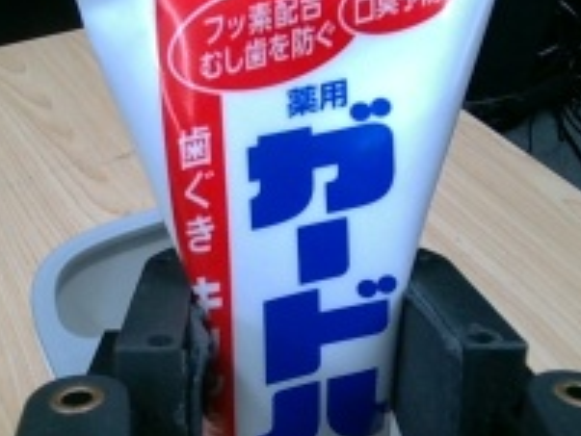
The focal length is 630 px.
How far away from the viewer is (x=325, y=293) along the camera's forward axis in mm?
82

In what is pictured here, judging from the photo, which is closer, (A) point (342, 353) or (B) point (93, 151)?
(A) point (342, 353)

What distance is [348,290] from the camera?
0.272ft

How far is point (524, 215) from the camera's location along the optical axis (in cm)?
37.6

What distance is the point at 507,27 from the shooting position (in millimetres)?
1608

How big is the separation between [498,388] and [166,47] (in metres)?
0.054

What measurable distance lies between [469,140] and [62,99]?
0.888 ft

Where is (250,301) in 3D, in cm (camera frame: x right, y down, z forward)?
(-0.5, 1.1, 8.0)

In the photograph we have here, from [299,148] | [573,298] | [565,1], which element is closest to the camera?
[299,148]

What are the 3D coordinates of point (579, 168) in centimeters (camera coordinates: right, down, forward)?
(72.2, -12.1, 164.5)

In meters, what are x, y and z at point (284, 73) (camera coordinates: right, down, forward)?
(-0.001, -0.016, 0.071)

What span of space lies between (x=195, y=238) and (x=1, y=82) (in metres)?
0.394

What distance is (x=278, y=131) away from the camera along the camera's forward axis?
73 mm

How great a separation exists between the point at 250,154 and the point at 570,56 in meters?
1.907

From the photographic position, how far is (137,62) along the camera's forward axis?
71 mm

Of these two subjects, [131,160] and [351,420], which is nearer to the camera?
[351,420]

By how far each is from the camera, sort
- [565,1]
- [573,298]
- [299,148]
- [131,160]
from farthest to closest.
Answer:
[565,1] → [131,160] → [573,298] → [299,148]

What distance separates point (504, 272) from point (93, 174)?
0.233 meters

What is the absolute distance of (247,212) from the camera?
0.076 metres

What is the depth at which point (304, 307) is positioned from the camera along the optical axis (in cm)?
8.2

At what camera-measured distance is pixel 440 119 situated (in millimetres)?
79

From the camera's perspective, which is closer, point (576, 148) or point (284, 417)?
point (284, 417)

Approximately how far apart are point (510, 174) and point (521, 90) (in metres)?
1.405
